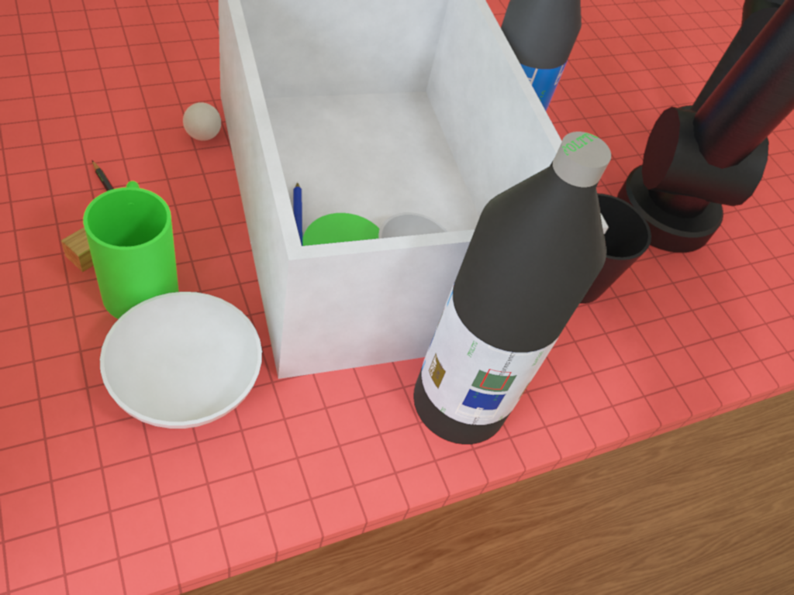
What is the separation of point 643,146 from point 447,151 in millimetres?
263

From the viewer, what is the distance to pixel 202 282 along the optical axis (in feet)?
2.347

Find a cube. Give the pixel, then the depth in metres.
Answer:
(78,249), 0.682 metres

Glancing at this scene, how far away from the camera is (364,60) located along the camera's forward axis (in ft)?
2.857

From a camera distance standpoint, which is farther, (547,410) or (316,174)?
(316,174)

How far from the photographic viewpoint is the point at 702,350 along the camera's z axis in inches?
30.36

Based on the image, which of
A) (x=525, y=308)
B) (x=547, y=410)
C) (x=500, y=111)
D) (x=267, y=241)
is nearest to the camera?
(x=525, y=308)

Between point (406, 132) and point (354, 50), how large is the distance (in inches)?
4.27

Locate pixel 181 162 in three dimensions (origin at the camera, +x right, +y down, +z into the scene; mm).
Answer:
(-229, -144, 800)

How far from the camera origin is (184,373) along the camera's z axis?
2.139 feet

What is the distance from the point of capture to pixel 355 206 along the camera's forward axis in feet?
2.630

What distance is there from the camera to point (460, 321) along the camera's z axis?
21.52 inches

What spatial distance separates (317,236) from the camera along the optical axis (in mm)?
763

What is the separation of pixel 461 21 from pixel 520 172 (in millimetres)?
204

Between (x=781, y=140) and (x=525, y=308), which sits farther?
(x=781, y=140)

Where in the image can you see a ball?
(201, 121)

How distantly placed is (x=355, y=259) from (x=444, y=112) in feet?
1.279

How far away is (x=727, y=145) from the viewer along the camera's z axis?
2.405 feet

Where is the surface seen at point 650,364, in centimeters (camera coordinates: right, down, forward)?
(25.2, 6.7, 74.9)
